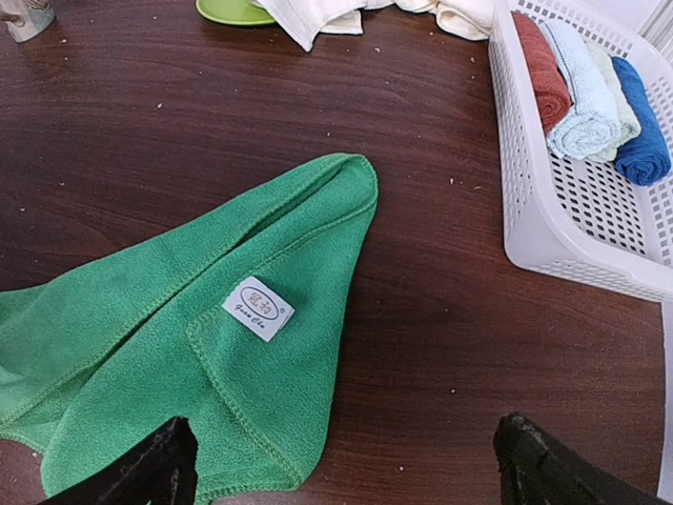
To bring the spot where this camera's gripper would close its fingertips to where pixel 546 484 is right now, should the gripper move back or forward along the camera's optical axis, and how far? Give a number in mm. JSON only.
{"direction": "back", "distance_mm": 30}

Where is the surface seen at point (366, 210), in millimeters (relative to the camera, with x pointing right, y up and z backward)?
(17, 27, -242)

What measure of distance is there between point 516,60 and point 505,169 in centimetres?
9.4

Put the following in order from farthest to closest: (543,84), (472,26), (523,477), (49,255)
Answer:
(472,26), (543,84), (49,255), (523,477)

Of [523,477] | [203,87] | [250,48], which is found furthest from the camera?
[250,48]

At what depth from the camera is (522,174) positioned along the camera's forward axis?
204 millimetres

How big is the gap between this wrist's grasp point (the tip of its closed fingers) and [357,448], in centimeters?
12.1

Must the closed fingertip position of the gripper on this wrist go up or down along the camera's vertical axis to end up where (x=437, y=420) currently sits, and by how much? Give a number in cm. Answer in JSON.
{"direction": "down", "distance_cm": 5.4}

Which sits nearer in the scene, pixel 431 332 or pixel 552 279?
pixel 431 332

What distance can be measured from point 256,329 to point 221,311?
2.2cm

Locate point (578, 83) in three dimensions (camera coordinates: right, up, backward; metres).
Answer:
(0.215, 0.151, -0.249)

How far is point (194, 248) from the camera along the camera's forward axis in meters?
0.208

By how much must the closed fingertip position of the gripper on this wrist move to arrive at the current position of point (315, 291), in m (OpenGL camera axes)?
(-0.017, 0.030, -0.118)

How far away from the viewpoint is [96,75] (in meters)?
0.291

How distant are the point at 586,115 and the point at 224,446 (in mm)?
360

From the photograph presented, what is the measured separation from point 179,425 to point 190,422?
0.107 meters

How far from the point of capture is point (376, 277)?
0.237m

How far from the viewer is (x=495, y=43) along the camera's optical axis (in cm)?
29.1

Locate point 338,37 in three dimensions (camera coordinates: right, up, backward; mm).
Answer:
(-4, 228, -336)

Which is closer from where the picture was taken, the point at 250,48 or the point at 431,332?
the point at 431,332

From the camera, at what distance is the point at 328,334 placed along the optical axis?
0.669 feet

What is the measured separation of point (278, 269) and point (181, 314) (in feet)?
0.206

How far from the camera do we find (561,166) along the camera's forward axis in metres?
0.292

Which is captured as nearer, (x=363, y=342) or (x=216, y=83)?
(x=363, y=342)

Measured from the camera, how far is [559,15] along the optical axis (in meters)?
0.291

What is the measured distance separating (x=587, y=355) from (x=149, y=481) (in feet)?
0.963

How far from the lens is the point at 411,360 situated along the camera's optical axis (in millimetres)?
218
